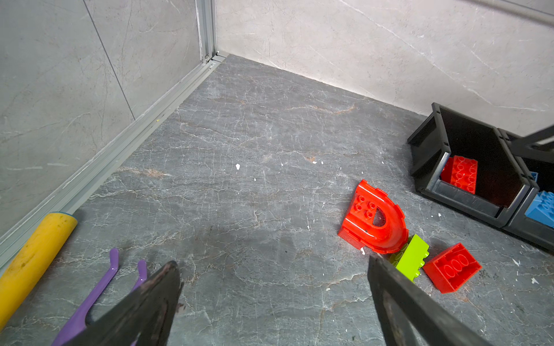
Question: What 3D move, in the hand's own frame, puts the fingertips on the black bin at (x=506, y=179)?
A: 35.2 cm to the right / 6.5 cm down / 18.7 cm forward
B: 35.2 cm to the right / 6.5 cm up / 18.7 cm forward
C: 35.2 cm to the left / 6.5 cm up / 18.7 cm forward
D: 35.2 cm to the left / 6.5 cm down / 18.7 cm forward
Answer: A

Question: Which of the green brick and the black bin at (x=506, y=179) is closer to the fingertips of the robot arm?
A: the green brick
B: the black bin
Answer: A

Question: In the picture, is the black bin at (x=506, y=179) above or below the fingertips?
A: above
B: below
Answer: A

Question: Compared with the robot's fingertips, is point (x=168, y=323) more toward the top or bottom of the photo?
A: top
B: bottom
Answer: B

